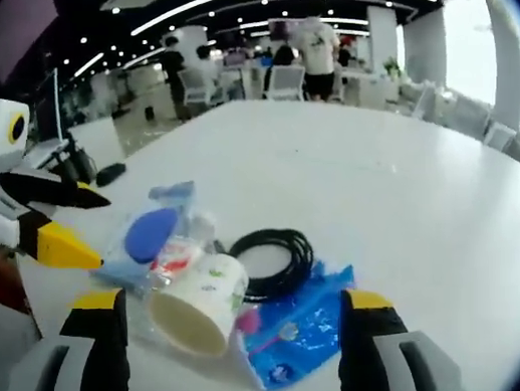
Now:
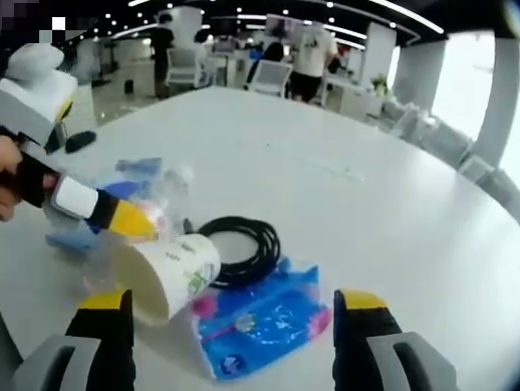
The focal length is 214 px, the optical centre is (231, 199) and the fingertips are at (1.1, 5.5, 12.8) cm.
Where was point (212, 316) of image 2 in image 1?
[256, 330]
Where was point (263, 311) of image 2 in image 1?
[305, 317]
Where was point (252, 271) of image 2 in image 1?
[289, 281]
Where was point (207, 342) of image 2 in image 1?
[254, 356]
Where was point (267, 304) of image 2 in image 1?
[308, 310]
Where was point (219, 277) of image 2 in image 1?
[254, 292]
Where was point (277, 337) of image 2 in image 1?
[322, 340]
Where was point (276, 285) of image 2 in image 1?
[314, 291]
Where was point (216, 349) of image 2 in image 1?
[263, 361]
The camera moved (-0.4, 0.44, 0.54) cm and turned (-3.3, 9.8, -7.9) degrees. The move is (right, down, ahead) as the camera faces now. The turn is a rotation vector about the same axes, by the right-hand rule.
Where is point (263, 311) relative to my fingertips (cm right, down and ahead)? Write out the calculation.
Same point in image 1: (305, 317)
Lens distortion: too large to triangulate
Depth ≈ 17.0 cm
Right of the camera ≈ 2.9 cm
Down from the camera ≈ 9.9 cm
From the fingertips = (right, down, depth) − fingertips = (2.9, 9.9, 17.0) − (1.1, 5.5, 12.8) = (1.8, 4.4, 4.2) cm
Would closing now pinch that exact spot? no
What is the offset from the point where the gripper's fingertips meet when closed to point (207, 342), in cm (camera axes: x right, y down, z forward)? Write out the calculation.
Same point in image 1: (254, 356)
Lens distortion: too large to triangulate
Depth ≈ 14.9 cm
Right of the camera ≈ -2.0 cm
Down from the camera ≈ 11.9 cm
From the fingertips = (right, down, depth) − fingertips = (-2.0, 11.9, 14.9) − (1.1, 5.5, 12.8) = (-3.1, 6.4, 2.1) cm
Would closing now pinch that exact spot? no
